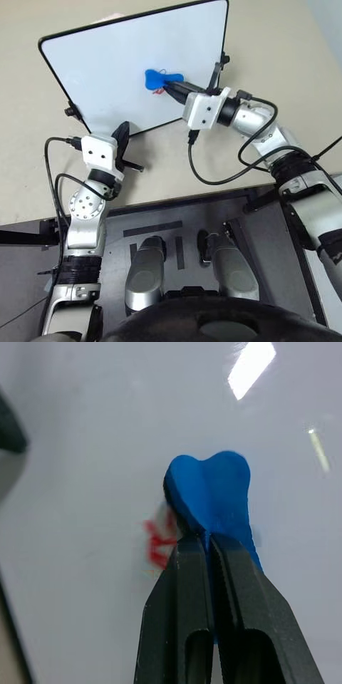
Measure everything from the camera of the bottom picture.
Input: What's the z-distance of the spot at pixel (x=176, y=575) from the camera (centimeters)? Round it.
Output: Approx. 7 centimeters
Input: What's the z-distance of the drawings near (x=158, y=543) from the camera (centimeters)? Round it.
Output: Approx. 13 centimeters
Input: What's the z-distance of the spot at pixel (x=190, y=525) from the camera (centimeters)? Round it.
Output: Approx. 11 centimeters
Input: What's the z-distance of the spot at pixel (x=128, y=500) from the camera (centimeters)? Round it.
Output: Approx. 14 centimeters
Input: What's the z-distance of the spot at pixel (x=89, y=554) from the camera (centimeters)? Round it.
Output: Approx. 14 centimeters
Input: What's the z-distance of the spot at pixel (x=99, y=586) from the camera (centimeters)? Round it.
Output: Approx. 13 centimeters
